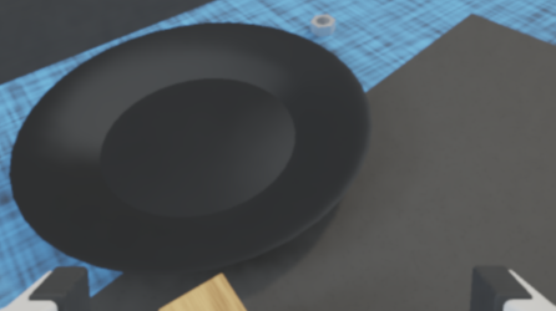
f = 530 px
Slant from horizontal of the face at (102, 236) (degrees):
23
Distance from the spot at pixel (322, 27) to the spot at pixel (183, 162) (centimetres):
15
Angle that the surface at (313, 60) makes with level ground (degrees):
23
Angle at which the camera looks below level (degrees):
46
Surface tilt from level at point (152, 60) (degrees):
23
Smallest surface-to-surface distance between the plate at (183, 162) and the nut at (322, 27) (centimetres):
3
